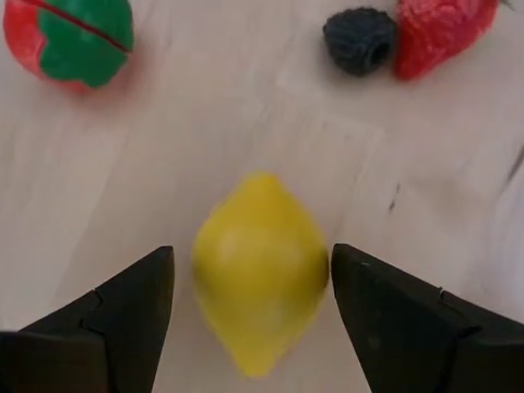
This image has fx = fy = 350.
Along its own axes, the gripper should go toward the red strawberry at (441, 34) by 6.9 centimetres right and 6.8 centimetres up.
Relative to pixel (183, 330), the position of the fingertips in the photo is higher.
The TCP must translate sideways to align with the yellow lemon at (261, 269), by 0.4 centimetres right.
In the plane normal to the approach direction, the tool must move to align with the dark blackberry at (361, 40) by 4.4 centimetres right and 6.6 centimetres up.
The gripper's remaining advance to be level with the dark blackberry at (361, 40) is 4.4 centimetres.
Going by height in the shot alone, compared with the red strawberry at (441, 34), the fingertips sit lower.
